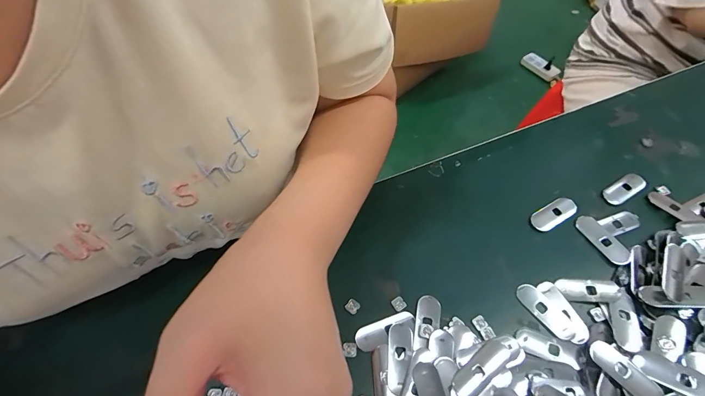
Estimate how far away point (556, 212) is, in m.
0.32
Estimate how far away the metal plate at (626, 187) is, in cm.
34.1
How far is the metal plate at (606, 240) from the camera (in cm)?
30.4
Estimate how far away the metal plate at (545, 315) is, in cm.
27.3
